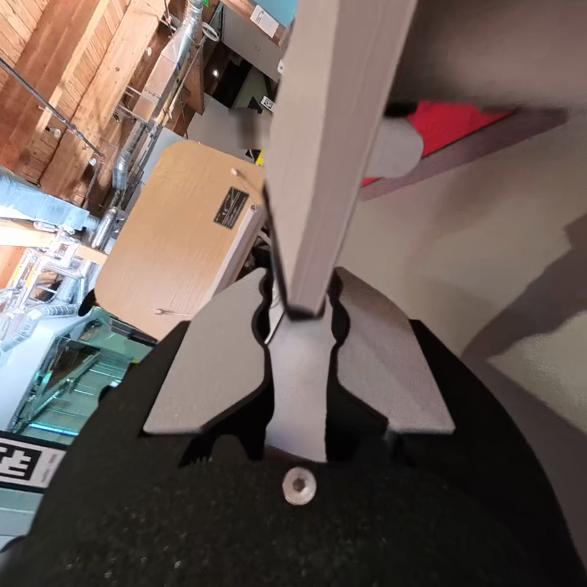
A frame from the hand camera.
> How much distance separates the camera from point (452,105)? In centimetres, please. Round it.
23
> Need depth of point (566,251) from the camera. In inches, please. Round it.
6
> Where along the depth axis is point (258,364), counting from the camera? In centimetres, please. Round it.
8
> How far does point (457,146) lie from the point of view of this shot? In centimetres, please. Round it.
26
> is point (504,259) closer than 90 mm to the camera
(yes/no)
no
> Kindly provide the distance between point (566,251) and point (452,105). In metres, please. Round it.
0.16
